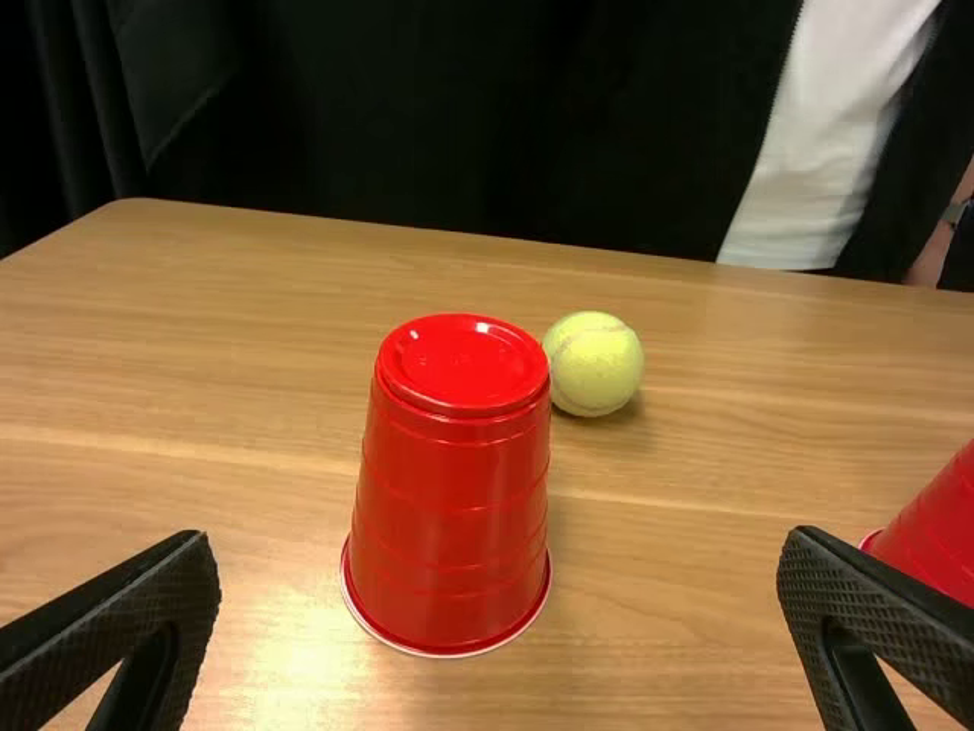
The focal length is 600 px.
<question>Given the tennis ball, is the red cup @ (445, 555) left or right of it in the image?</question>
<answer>Left</answer>
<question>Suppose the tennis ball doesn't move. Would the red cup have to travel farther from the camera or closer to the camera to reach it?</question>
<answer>Farther</answer>
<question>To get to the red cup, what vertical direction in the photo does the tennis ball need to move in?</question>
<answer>Down</answer>
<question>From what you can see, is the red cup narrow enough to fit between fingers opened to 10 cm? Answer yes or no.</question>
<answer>Yes</answer>
